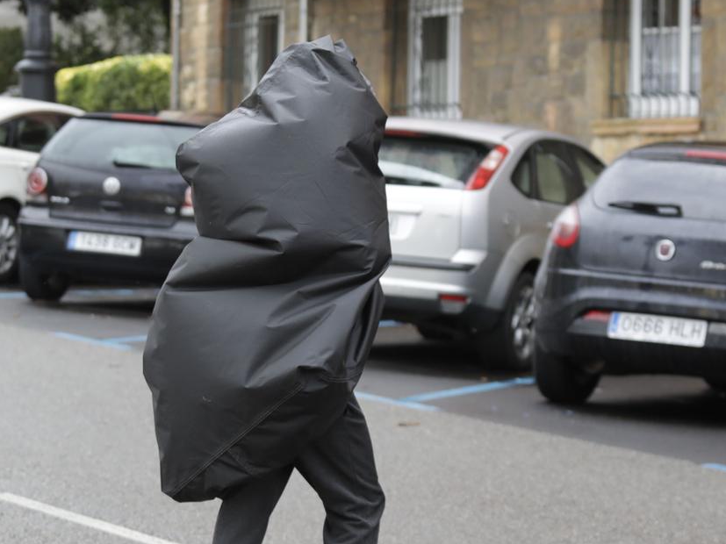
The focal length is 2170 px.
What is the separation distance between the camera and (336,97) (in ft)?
17.7

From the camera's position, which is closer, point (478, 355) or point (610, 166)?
point (610, 166)

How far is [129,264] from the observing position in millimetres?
15653

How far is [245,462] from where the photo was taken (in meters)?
5.39

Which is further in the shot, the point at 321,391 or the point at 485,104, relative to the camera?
the point at 485,104

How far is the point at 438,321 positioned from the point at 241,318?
27.4 feet

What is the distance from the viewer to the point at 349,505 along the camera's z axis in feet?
18.5

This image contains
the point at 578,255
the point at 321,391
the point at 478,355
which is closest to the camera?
the point at 321,391

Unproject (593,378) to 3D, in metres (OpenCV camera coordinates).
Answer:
(1.31, 0.60, 12.54)

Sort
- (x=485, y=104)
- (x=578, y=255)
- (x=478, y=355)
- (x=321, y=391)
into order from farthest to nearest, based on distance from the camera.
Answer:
(x=485, y=104) → (x=478, y=355) → (x=578, y=255) → (x=321, y=391)

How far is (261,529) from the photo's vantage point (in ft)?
18.3

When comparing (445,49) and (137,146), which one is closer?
(137,146)

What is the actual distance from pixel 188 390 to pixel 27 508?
10.2ft

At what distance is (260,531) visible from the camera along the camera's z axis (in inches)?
219

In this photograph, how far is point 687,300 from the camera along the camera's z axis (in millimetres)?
11575

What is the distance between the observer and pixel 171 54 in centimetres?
2847

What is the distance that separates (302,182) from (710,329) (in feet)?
21.3

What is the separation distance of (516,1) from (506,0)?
17 centimetres

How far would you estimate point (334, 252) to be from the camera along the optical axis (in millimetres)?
5347

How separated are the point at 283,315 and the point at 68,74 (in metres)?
28.8

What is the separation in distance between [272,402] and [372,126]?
74cm

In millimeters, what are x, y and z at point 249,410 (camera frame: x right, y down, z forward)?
(-278, 339, 5337)

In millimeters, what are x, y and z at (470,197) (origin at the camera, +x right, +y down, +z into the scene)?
(665, -463, 13625)
